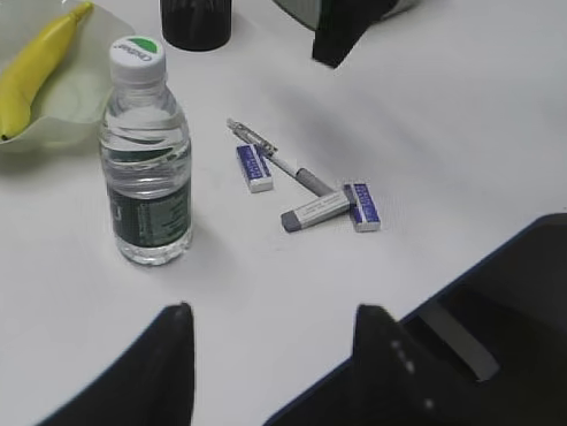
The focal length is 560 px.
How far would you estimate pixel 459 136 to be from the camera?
1.857 ft

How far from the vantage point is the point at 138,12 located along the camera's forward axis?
64.3 centimetres

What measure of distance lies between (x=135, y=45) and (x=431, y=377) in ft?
0.905

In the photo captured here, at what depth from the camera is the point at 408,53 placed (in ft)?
2.147

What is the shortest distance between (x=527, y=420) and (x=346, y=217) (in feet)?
2.557

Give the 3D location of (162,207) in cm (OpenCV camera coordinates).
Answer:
(-8.1, -0.3, 37.7)

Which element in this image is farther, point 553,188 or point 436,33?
point 436,33

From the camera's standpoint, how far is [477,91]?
62.1cm

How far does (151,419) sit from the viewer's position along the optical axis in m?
0.083

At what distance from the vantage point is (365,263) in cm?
44.9

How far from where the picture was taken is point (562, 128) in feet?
1.953

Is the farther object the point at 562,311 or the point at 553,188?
the point at 562,311

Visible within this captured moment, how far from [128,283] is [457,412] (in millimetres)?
356

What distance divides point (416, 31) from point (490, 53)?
0.089 meters

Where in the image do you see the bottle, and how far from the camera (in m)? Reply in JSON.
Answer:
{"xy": [145, 157], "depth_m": 0.342}

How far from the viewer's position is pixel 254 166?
1.607 feet

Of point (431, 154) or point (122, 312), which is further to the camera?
point (431, 154)

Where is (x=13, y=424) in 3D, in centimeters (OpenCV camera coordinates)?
(-16.0, 12.5, 33.7)
